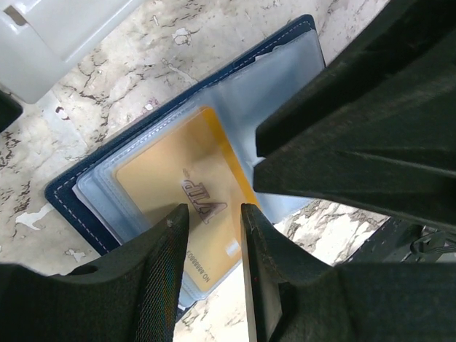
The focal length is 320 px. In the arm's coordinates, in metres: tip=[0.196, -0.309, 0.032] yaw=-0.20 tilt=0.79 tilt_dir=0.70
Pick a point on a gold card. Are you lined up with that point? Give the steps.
Gold card: pixel (184, 171)
Going straight down, the gripper lands at: (204, 203)
Error right in the image: about -0.010 m
Error up in the image: about 0.017 m
Image right, in the arm's axes = (cos(yaw), sin(yaw)) = (cos(-0.20), sin(-0.20)) = (0.980, -0.199)
Image up, in the arm's axes = (-sin(yaw), cos(yaw)) = (0.199, 0.980)
Move = error right * image right + error up * image up = -0.010 * (0.980, -0.199) + 0.017 * (0.199, 0.980) = (-0.006, 0.019) m
Target = tip + move = (0.196, -0.309) + (-0.006, 0.019) = (0.190, -0.290) m
Length of the move = sqrt((-0.006)^2 + 0.019^2) = 0.01992 m
Lined up (within 0.02 m)? 0.01992 < 0.02, so yes
